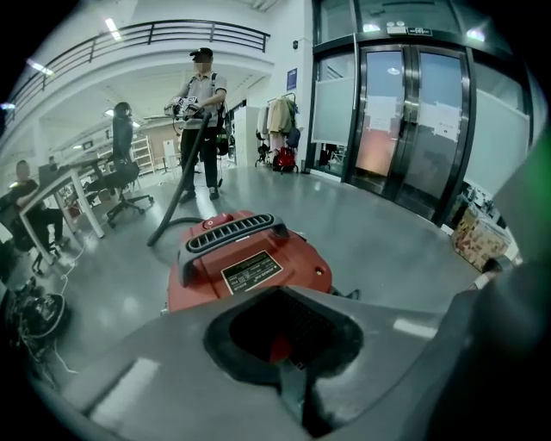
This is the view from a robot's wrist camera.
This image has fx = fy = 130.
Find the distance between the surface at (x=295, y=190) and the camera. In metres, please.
1.60m.
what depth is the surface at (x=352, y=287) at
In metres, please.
0.52m.
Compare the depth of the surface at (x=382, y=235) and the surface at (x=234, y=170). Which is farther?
The surface at (x=234, y=170).
